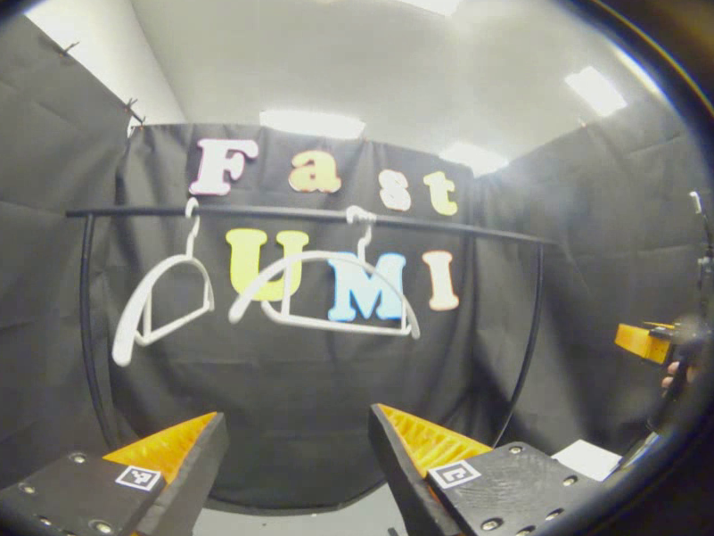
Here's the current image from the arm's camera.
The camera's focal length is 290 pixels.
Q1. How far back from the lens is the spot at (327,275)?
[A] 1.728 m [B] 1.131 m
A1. B

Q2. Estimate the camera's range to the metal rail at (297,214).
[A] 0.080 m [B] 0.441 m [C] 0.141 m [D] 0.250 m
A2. B

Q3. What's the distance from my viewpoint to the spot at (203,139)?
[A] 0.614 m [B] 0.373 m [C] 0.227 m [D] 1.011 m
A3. D

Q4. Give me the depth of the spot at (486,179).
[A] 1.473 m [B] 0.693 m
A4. A

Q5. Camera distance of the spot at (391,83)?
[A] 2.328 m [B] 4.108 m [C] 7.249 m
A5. A

